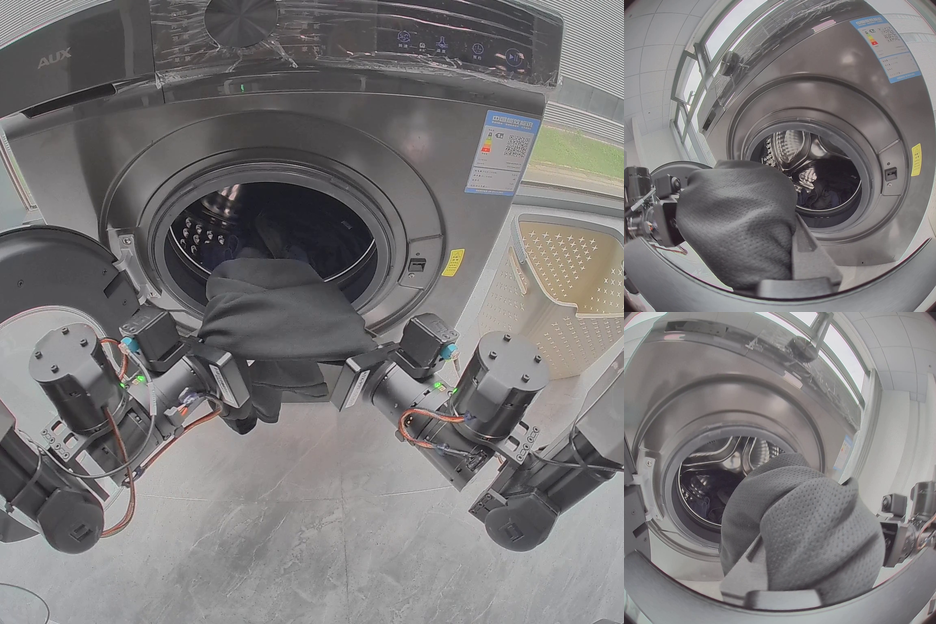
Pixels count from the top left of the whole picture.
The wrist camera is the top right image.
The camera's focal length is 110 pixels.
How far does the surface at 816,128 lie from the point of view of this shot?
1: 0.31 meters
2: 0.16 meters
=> 2: 0.16 meters
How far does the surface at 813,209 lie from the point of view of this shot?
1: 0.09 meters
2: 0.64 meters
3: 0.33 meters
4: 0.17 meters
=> 3: 0.33 meters
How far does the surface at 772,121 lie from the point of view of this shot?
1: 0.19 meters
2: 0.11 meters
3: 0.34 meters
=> 1: 0.19 meters
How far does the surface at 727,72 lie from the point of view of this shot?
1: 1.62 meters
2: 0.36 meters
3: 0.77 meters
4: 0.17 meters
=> 4: 0.17 meters
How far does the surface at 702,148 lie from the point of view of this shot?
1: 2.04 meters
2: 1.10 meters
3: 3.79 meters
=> 1: 2.04 meters
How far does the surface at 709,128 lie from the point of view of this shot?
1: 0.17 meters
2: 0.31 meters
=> 2: 0.31 meters
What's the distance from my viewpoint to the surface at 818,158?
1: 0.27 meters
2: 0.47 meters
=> 2: 0.47 meters
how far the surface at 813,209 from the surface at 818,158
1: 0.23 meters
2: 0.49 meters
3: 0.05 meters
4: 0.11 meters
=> 1: 0.23 meters
